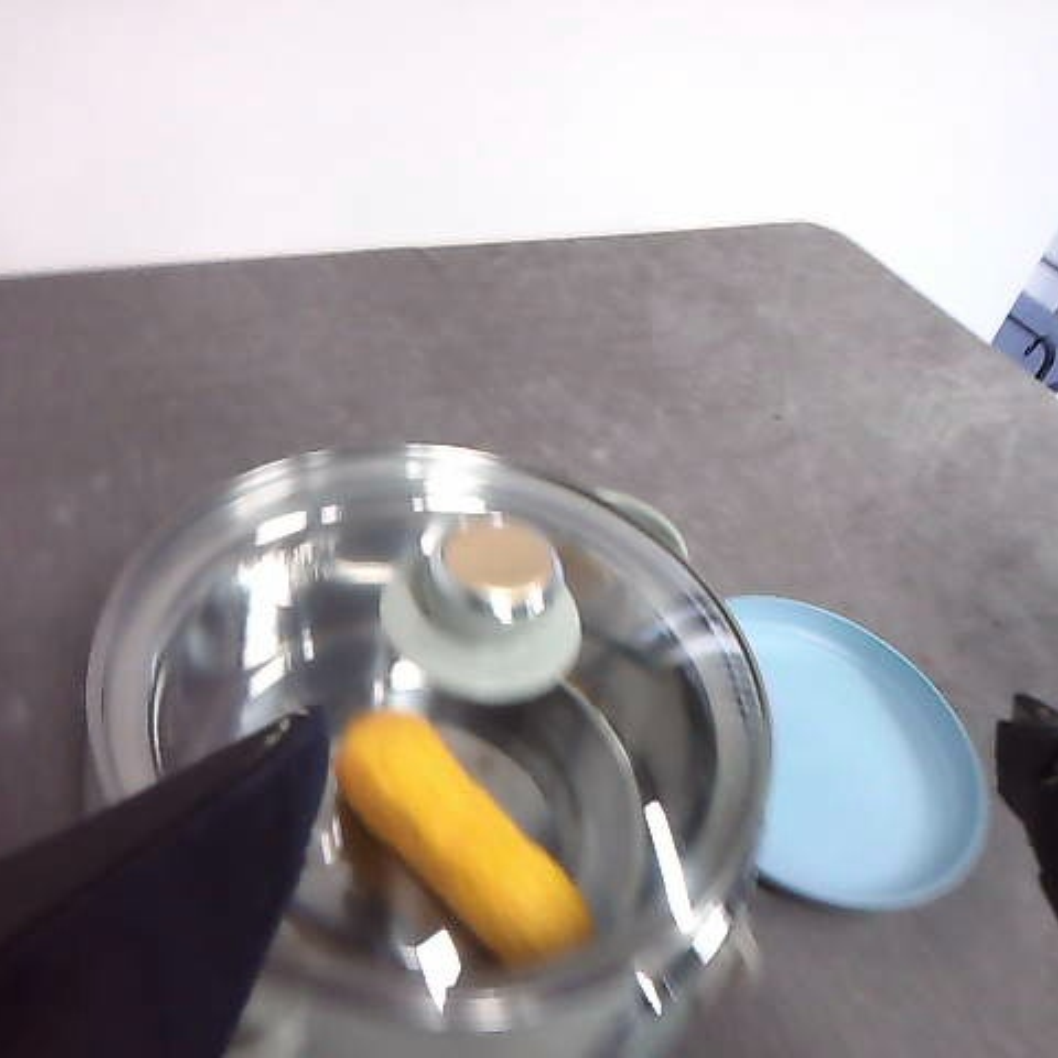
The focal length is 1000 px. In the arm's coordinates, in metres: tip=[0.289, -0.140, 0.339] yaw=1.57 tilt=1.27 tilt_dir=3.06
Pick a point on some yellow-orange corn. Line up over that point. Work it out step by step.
Yellow-orange corn: pixel (459, 834)
Where the gripper would land: below the picture
Error right in the picture ~ -0.018 m
Error up in the picture ~ 0.139 m
Picture right, in the arm's axes = (cos(yaw), sin(yaw)) = (cos(1.57), sin(1.57)) = (0.001, 1.000)
Picture up, in the arm's axes = (-sin(yaw), cos(yaw)) = (-1.000, 0.001)
Move = error right * picture right + error up * picture up = -0.018 * (0.001, 1.000) + 0.139 * (-1.000, 0.001) = (-0.139, -0.018) m
Target = tip + move = (0.289, -0.140) + (-0.139, -0.018) = (0.150, -0.158) m
Length of the move = sqrt((-0.139)**2 + (-0.018)**2) = 0.140 m
Lined up before moving (within 0.02 m)? 0.140 >= 0.02, so no
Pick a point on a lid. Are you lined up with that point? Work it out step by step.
Lid: pixel (611, 660)
Where the gripper would land: below the picture
Error right in the picture ~ 0.036 m
Error up in the picture ~ 0.241 m
Picture right, in the arm's axes = (cos(yaw), sin(yaw)) = (cos(1.57), sin(1.57)) = (0.001, 1.000)
Picture up, in the arm's axes = (-sin(yaw), cos(yaw)) = (-1.000, 0.001)
Move = error right * picture right + error up * picture up = 0.036 * (0.001, 1.000) + 0.241 * (-1.000, 0.001) = (-0.241, 0.036) m
Target = tip + move = (0.289, -0.140) + (-0.241, 0.036) = (0.048, -0.104) m
Length of the move = sqrt((-0.241)**2 + 0.036**2) = 0.244 m
Lined up (within 0.02 m)? 0.244 >= 0.02, so no
